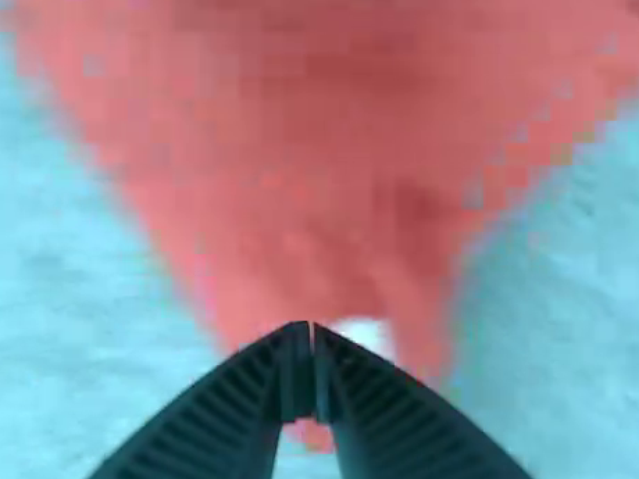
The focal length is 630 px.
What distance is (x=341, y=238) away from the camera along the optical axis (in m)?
0.196

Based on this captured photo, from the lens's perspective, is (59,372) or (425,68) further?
(59,372)

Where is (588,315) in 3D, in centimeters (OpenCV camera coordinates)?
(8.8, 2.5, 20.2)

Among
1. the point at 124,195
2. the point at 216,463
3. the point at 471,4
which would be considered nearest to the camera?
the point at 216,463

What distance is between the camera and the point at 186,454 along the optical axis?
0.305 feet

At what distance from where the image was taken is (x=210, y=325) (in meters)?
0.209

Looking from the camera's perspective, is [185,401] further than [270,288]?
No

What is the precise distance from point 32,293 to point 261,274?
0.243 ft

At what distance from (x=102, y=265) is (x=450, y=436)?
5.58 inches

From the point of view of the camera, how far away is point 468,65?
17.7 cm

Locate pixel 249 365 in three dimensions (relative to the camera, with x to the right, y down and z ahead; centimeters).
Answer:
(-1.3, 2.3, 11.7)

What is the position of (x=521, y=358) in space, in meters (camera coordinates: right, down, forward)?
(0.068, 0.040, 0.208)

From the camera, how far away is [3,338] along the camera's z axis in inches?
8.38

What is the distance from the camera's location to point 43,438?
22.5 centimetres

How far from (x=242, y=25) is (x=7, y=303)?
4.62 inches

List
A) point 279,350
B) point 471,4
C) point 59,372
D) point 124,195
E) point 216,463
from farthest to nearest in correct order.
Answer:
point 59,372
point 124,195
point 471,4
point 279,350
point 216,463

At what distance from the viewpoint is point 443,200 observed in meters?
0.191

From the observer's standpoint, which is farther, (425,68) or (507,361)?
(507,361)

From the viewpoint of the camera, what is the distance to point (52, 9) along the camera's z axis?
0.582 feet

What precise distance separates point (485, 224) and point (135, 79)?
0.370 ft

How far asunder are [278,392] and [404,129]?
9.7 cm

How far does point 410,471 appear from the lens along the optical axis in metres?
0.088

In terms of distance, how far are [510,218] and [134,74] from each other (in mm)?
120
